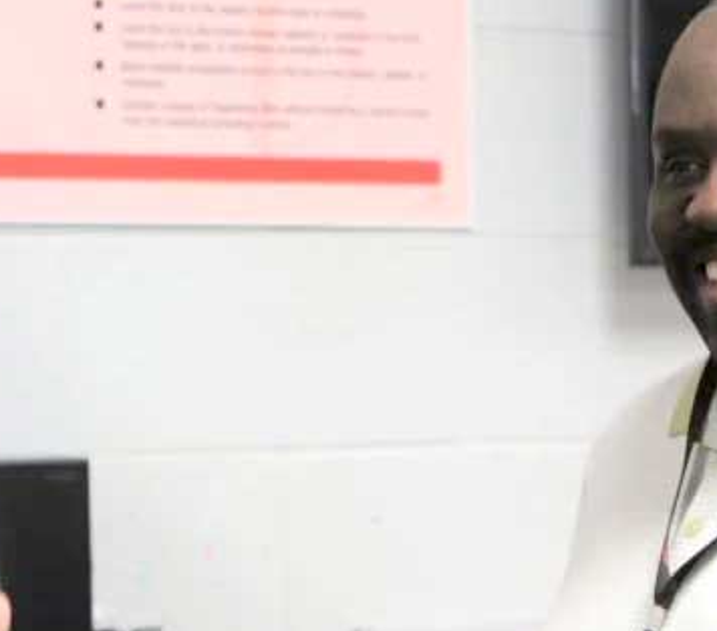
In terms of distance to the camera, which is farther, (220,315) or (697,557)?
(220,315)

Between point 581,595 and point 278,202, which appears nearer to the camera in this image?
point 581,595

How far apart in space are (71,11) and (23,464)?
0.60m

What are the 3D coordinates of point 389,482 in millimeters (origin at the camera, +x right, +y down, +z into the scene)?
(40, 216, 2524)

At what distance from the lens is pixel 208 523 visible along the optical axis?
246 centimetres

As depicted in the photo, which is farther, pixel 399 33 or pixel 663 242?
pixel 399 33

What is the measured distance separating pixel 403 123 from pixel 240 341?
356 millimetres

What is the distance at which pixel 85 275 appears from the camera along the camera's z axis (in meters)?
2.43

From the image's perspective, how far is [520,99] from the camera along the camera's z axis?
261 centimetres

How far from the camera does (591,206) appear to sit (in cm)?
263

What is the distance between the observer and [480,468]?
2.57m

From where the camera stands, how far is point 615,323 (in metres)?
2.63

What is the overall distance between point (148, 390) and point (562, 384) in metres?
0.56

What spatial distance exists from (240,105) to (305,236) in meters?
0.18

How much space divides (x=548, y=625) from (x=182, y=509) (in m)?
0.76

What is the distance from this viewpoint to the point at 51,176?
2.42 metres

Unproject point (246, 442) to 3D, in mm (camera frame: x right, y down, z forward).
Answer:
(-141, 161, 2478)

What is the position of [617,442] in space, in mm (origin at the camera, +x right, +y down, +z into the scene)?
(256, 125, 1928)

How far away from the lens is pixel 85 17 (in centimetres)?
244

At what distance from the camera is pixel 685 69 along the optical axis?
5.73 feet

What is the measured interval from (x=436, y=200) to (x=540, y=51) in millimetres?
254
